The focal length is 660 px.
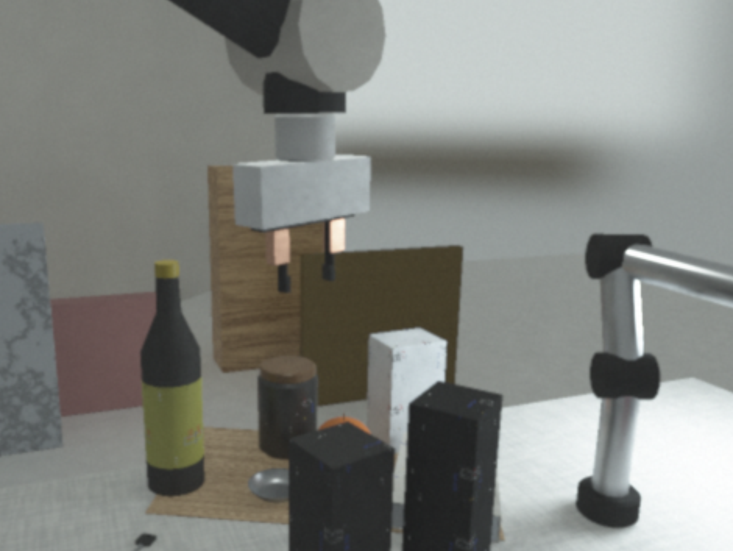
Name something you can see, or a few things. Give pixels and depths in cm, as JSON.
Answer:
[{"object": "bottle", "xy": [172, 394], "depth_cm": 79.7}, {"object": "jar", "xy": [286, 403], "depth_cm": 91.1}, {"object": "box", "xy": [400, 378], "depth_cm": 94.5}]

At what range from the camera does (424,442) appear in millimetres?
629

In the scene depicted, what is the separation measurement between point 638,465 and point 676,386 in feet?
1.242

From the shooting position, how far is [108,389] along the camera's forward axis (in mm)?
2702

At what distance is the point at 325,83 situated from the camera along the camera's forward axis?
1.908 ft

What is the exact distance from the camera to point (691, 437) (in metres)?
1.070

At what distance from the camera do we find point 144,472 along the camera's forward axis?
0.885 meters

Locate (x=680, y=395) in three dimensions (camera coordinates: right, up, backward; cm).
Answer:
(57.0, -22.0, -124.3)

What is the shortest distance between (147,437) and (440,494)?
0.399 meters

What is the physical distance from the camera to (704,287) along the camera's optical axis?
0.745m

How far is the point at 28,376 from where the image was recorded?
90.03 inches

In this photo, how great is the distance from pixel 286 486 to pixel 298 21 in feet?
1.905

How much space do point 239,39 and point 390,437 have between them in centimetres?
60.5

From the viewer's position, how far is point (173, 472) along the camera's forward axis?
0.819m

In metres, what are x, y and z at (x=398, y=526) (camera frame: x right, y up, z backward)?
(0.037, -0.300, -0.784)
